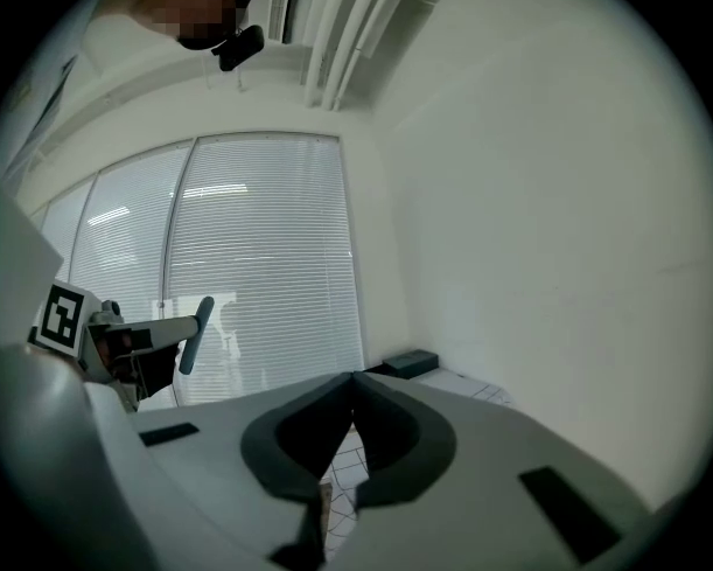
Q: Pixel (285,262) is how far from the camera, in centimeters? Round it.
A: about 89 centimeters
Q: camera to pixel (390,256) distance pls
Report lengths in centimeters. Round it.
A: about 104 centimeters
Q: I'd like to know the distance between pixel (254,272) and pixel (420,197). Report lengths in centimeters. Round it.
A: about 93 centimeters
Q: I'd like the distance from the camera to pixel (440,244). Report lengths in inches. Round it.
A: about 29 inches
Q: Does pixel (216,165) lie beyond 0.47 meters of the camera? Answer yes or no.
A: yes
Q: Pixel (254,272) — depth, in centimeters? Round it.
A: about 83 centimeters
